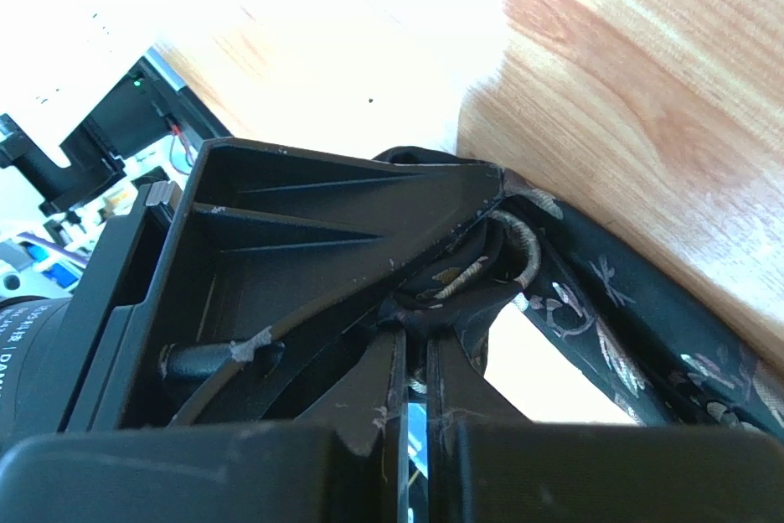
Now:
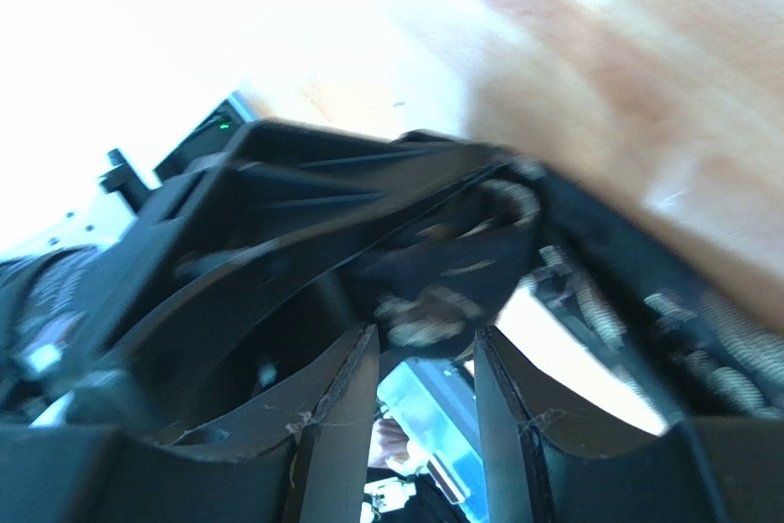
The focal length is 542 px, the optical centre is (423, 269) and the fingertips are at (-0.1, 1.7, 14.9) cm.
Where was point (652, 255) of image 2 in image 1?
[687, 316]
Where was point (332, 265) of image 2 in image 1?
[339, 333]
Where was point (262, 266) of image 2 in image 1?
[265, 357]
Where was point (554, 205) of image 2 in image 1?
[569, 241]
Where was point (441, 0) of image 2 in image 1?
[457, 7]
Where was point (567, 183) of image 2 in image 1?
[588, 221]
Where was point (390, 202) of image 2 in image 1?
[393, 254]
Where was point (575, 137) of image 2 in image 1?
[609, 181]
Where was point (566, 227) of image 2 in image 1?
[580, 265]
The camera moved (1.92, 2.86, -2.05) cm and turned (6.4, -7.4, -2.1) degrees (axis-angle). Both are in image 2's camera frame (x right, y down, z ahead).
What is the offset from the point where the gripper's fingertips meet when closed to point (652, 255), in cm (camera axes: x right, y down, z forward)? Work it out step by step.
Match in image 1: (687, 316)
Lens distortion: small
Corrected for the turn = (687, 316) rotated by (-6.4, 7.4, 2.1) degrees = (783, 396)
Shift in y = 396 - 255 = 141 px
Pixels from centre = 396 - 269 = 127 px
Depth = (focal length * move down - pixels from centre * move ahead) / shift = (542 * 2.86 - 127 * (-2.05)) / 141 = (1550.12 - (-260.35)) / 141 = 1810.47 / 141 = 12.8 cm
Right of the camera = (x - centre x) * depth / focal length = (652 - 423) * 12.8 / 542 = 5.4 cm
Down from the camera = (y - centre y) * depth / focal length = (255 - 269) * 12.8 / 542 = -0.3 cm
Offset = (right, down, depth) - fingertips = (5.4, -0.3, 12.8) - (-0.1, 1.7, 14.9) = (5.5, -2.0, -2.1) cm
Between the fingers? no
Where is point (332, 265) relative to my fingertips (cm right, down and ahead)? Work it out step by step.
Match in image 1: (339, 333)
Lens distortion: small
Corrected for the turn = (339, 333) rotated by (-6.4, 7.4, 2.1) degrees = (405, 392)
Shift in y = 392 - 265 = 127 px
Pixels from centre = 392 - 269 = 123 px
Depth = (focal length * move down - pixels from centre * move ahead) / shift = (542 * 2.86 - 123 * (-2.05)) / 127 = (1550.12 - (-252.15)) / 127 = 1802.27 / 127 = 14.2 cm
Right of the camera = (x - centre x) * depth / focal length = (332 - 423) * 14.2 / 542 = -2.4 cm
Down from the camera = (y - centre y) * depth / focal length = (265 - 269) * 14.2 / 542 = -0.1 cm
Offset = (right, down, depth) - fingertips = (-2.4, -0.1, 14.2) - (-0.1, 1.7, 14.9) = (-2.3, -1.8, -0.7) cm
Between the fingers? maybe
